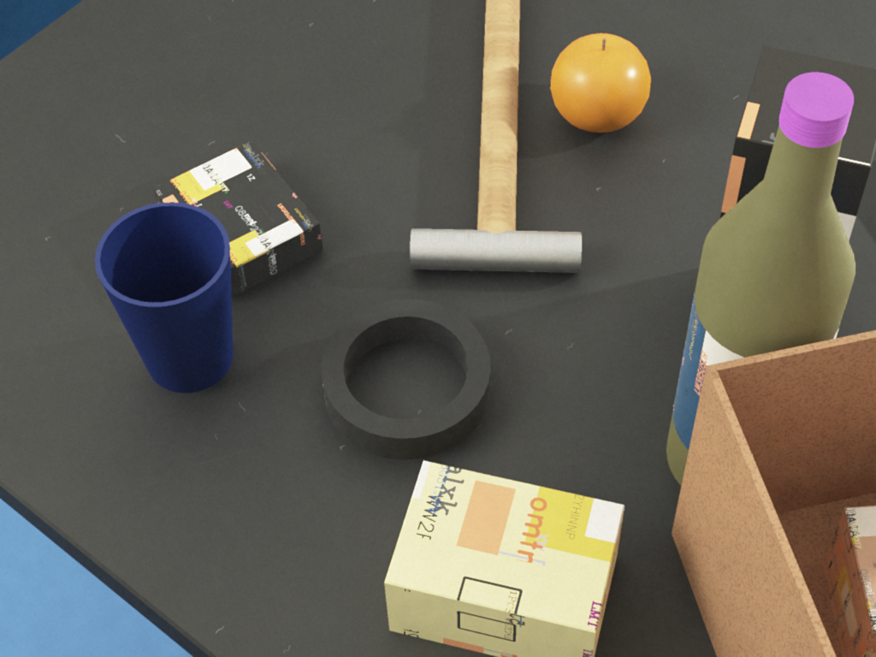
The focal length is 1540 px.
Calculate the distance from the bottle at pixel (772, 255) to the hammer at pixel (498, 178).
A) 13 inches
B) 3 inches
C) 8 inches
D) 5 inches
-> A) 13 inches
The hammer at pixel (498, 178) — depth?
A) 24 inches
B) 40 inches
C) 9 inches
D) 15 inches
-> B) 40 inches
Of the bottle at pixel (772, 255) and pixel (831, 633), which one is farther from the camera?
A) the bottle at pixel (772, 255)
B) pixel (831, 633)
-> B) pixel (831, 633)
Is pixel (482, 235) located more distant from the camera compared to the box at pixel (502, 565)?
A) No
B) Yes
-> B) Yes
How far does the camera sit from pixel (505, 22)?
A) 44 inches
B) 127 inches
C) 75 inches
D) 26 inches
-> A) 44 inches
How far into the scene is pixel (298, 316), counting from the camera?
A) 20 inches
B) 39 inches
C) 5 inches
D) 10 inches
-> B) 39 inches
